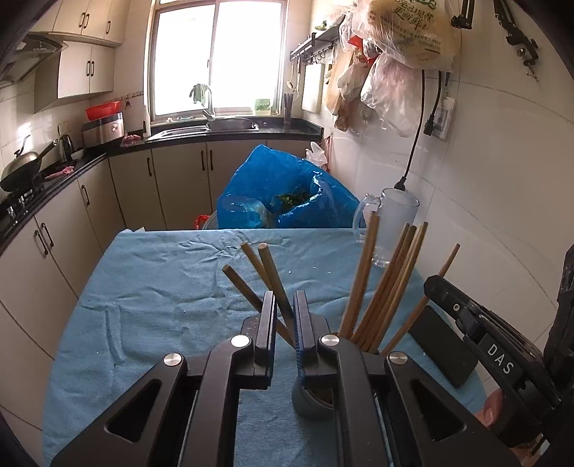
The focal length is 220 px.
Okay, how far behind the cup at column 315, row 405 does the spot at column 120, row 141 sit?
Relative to the cup at column 315, row 405, the spot at column 120, row 141 is further back by 95.6 cm.

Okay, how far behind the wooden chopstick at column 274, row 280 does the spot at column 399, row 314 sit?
Relative to the wooden chopstick at column 274, row 280, the spot at column 399, row 314 is further back by 21.3 cm.

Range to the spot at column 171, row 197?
In this image, the depth of the spot at column 171, row 197 is roughly 132.2 cm.

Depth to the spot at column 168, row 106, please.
Looking through the camera, the spot at column 168, row 106 is about 146.3 cm away.

